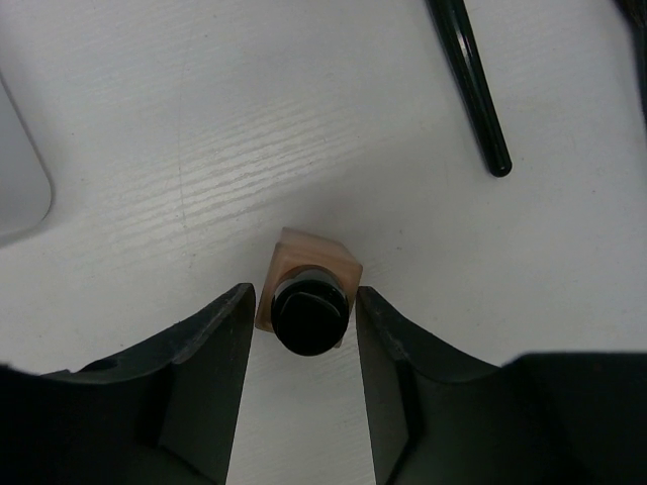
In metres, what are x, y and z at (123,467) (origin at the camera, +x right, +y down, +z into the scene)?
(-0.030, 0.034, 0.061)

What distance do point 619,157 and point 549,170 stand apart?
1.49 inches

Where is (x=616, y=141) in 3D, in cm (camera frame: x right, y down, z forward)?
(15.1, -5.5, 19.8)

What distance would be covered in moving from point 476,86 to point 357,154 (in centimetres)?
6.3

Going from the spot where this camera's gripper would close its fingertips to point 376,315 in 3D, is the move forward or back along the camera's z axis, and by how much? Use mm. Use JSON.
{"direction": "back", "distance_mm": 40}

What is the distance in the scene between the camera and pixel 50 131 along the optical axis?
18.0 centimetres

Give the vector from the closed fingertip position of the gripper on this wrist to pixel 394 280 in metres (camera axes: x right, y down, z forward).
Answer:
(0.043, -0.001, 0.051)

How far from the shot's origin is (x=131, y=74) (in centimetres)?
17.9

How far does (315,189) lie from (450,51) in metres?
0.089

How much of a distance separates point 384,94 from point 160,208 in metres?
0.120

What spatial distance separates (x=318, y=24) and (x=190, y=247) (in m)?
0.121

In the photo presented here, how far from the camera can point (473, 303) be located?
20.5 centimetres

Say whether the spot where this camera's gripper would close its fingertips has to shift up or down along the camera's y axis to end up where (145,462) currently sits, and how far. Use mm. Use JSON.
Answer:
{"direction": "down", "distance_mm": 19}

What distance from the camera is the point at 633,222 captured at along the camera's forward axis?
20.5cm

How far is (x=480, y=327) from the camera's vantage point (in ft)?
0.677

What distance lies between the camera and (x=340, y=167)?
19.1 centimetres

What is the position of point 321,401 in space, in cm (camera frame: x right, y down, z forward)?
(0.1, 8.0, 20.6)

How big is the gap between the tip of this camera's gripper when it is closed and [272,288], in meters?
0.015

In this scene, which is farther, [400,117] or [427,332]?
[400,117]

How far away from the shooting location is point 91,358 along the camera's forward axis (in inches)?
7.67

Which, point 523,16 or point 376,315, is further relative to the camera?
point 523,16

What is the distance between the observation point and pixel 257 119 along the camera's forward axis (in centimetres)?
18.5

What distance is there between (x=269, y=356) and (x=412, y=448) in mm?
143

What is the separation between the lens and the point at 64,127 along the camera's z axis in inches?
7.09
